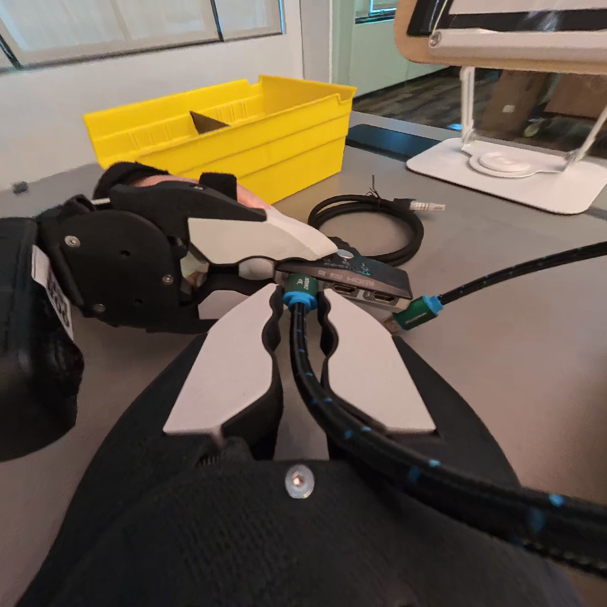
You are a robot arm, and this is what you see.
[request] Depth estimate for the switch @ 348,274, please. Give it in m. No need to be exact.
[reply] 0.16 m
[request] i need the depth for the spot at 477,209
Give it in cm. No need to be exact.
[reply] 31 cm
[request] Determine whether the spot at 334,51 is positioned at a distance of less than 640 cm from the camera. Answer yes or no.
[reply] Yes
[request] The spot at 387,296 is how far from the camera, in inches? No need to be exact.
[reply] 6 in
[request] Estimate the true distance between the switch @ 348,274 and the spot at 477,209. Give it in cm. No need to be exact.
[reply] 26 cm
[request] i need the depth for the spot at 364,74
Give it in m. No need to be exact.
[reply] 3.48 m
